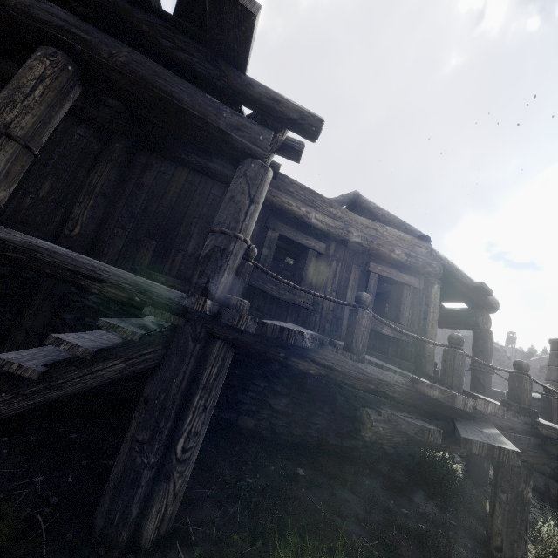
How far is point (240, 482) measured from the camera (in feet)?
12.0

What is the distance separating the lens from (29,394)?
7.55 feet

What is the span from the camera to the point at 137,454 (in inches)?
93.8

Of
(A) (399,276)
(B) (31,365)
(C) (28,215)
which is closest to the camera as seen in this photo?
(B) (31,365)

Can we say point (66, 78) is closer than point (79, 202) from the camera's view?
Yes

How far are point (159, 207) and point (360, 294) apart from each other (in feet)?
12.5

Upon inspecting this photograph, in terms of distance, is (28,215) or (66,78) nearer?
(66,78)

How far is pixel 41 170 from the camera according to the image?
4.51 meters

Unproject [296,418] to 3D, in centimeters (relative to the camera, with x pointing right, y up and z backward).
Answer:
(33, -261, -520)

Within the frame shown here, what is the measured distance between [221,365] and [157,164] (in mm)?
4103

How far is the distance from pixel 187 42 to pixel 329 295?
177 inches

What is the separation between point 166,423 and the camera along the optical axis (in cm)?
247

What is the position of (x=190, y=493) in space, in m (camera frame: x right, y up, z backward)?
(-1.01, -2.44, -3.17)

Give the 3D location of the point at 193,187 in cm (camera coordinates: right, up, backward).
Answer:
(-160, 171, -525)

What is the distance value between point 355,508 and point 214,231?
14.0ft

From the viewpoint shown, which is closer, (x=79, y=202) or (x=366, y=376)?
(x=366, y=376)

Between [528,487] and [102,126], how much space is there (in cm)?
848

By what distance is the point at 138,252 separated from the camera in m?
4.79

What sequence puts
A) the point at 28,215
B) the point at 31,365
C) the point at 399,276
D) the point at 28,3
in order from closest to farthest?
1. the point at 31,365
2. the point at 28,3
3. the point at 28,215
4. the point at 399,276

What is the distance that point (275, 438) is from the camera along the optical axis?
496 centimetres

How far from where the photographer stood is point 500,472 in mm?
3961

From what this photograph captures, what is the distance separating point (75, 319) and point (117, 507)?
302cm

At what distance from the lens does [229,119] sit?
3.21m
